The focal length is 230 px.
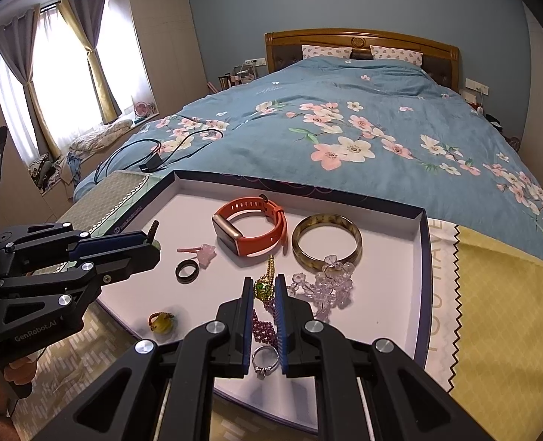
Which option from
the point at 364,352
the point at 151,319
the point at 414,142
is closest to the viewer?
the point at 364,352

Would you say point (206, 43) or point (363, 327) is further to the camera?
point (206, 43)

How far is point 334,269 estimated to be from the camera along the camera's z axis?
16.5 cm

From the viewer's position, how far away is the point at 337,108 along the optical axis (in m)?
0.648

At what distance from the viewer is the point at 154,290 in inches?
7.15

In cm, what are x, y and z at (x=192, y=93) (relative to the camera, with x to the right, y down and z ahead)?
(-92.1, -151.9, 230.9)

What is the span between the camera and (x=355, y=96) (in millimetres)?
778

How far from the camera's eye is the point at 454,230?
0.175 metres

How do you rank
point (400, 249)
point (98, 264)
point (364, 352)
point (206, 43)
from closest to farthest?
point (364, 352) → point (98, 264) → point (400, 249) → point (206, 43)

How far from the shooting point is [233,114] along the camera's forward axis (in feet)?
2.890

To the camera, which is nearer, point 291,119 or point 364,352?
point 364,352

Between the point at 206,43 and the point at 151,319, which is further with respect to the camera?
the point at 206,43

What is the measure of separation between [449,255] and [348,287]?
115mm

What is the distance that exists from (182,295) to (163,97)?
252.6cm

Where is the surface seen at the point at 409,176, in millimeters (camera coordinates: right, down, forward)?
(265, -85, 378)

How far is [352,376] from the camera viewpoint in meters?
0.053

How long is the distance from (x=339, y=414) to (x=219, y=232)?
179mm

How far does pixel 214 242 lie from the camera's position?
0.217m

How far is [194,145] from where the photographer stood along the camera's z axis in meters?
0.702

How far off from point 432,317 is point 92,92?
279.6 cm

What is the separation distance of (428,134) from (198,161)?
0.711 meters

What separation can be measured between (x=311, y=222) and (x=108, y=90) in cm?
258.9

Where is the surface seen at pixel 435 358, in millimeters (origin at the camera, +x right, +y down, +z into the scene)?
(117, 95, 108)
